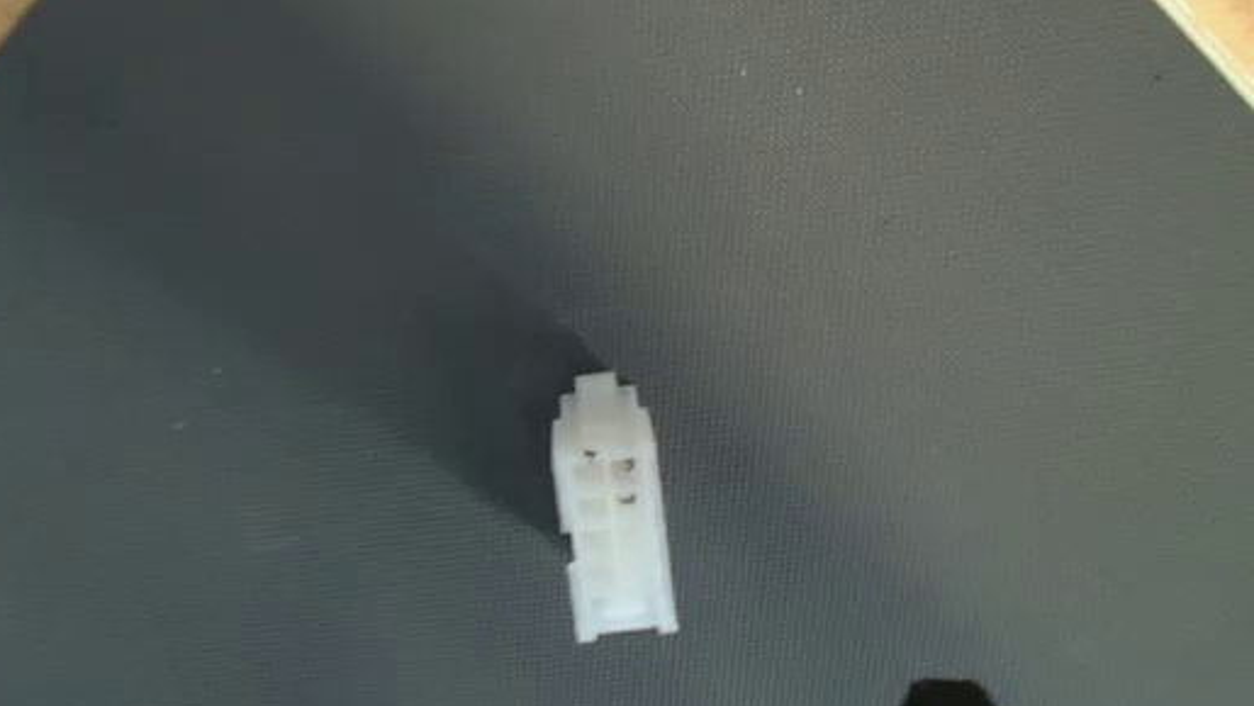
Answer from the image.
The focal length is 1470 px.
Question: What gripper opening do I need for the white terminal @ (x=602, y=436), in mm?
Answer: 12mm

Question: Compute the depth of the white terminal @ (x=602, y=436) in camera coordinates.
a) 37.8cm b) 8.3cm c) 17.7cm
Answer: c

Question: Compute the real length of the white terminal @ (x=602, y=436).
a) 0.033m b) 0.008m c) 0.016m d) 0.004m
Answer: a

